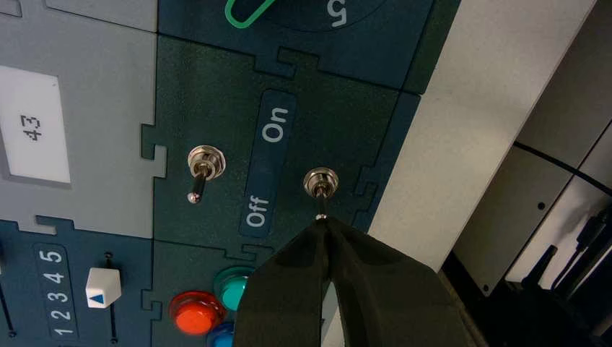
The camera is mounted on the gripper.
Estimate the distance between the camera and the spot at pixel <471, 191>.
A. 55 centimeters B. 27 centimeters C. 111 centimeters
B
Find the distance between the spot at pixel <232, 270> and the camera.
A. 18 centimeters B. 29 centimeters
A
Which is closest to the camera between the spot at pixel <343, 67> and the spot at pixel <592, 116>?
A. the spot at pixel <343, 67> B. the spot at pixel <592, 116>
A
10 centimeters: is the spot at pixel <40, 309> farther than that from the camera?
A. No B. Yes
B
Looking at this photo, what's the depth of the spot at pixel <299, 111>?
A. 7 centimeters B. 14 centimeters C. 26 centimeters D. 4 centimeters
B
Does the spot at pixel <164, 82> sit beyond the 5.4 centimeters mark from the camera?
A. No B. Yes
B
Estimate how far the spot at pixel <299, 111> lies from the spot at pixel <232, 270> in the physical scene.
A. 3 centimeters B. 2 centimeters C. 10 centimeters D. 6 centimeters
C
